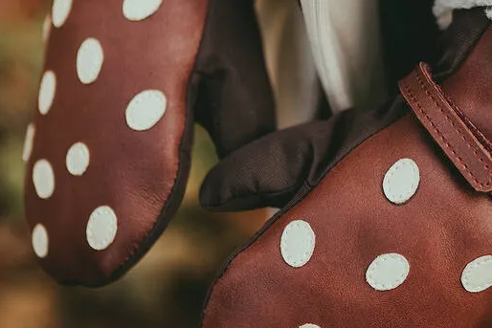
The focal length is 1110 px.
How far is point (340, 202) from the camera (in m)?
0.379
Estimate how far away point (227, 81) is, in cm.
42.7
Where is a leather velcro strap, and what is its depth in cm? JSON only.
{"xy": [484, 163], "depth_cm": 36.6}
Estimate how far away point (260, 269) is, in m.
0.385
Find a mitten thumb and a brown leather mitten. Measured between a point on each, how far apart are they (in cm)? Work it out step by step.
Mitten thumb: pixel (289, 160), depth ≈ 40.2 cm
Brown leather mitten: pixel (139, 61), depth ≈ 41.1 cm
Offset across the image ≈ 6.7 cm
Depth offset = 41.1 - 40.2 = 0.9 cm
Total distance = √(offset across the image² + depth offset²) = √(6.7² + 0.9²) = 6.8 cm
